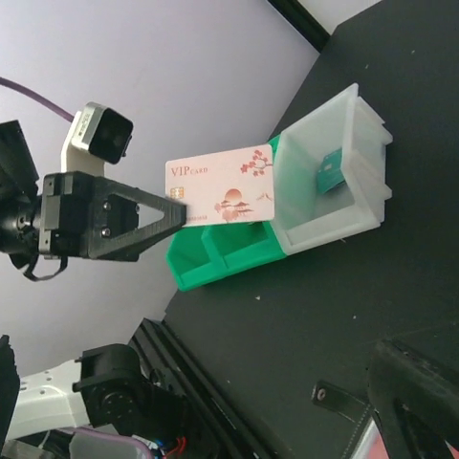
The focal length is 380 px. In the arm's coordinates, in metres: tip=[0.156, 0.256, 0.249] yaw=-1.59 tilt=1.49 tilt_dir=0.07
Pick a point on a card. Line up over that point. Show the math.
Card: pixel (225, 186)
Going straight down, the gripper lands: right of the image
Error right in the image: about -0.016 m
Error up in the image: about 0.183 m
Image right, in the arm's axes = (cos(yaw), sin(yaw)) = (cos(-1.59), sin(-1.59)) = (-0.019, -1.000)
Image up, in the arm's axes = (-sin(yaw), cos(yaw)) = (1.000, -0.019)
Move = error right * image right + error up * image up = -0.016 * (-0.019, -1.000) + 0.183 * (1.000, -0.019) = (0.183, 0.013) m
Target = tip + move = (0.156, 0.256) + (0.183, 0.013) = (0.339, 0.269) m
Length of the move = sqrt(0.183^2 + 0.013^2) = 0.183 m
Lined up before moving (within 0.02 m)? 0.183 >= 0.02, so no
